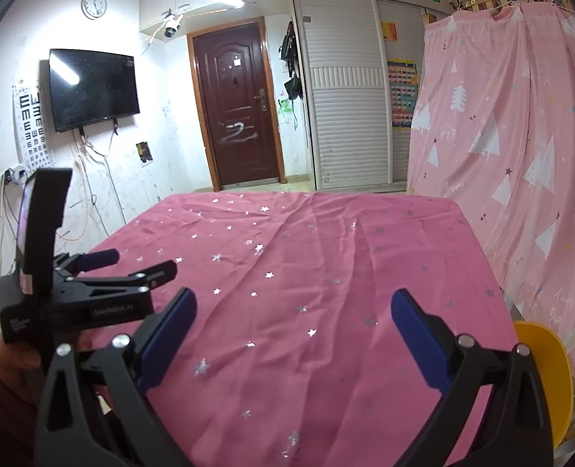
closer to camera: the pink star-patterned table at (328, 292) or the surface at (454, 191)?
the pink star-patterned table at (328, 292)
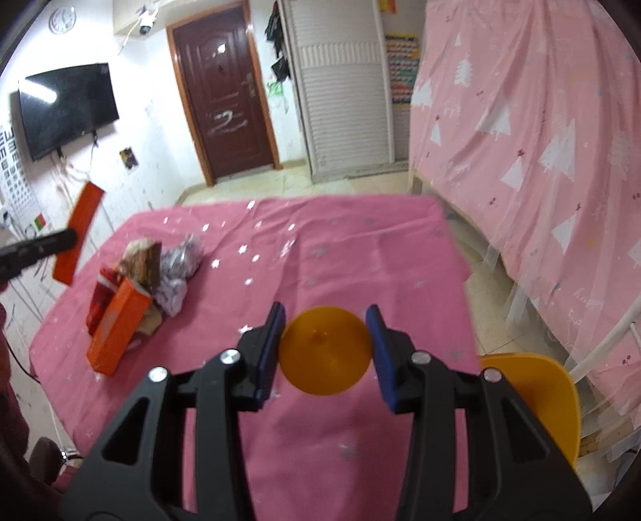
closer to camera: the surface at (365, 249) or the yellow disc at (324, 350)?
the yellow disc at (324, 350)
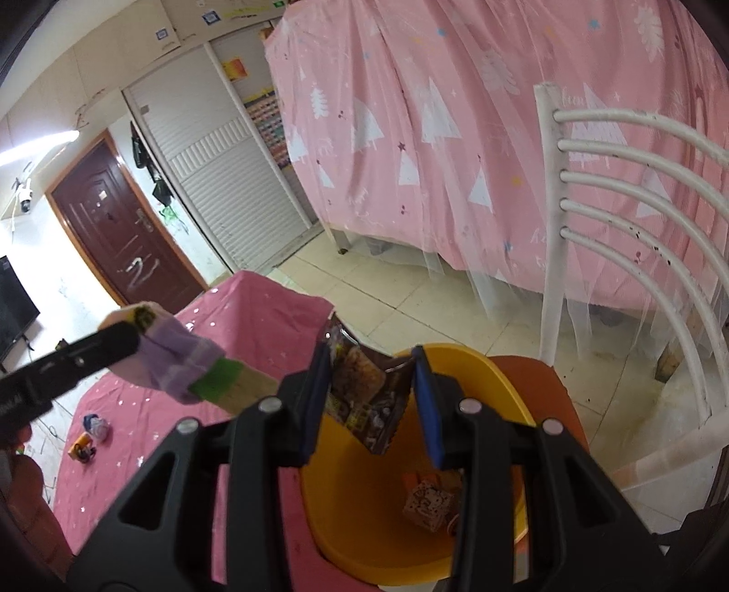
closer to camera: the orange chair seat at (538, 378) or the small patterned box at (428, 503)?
the small patterned box
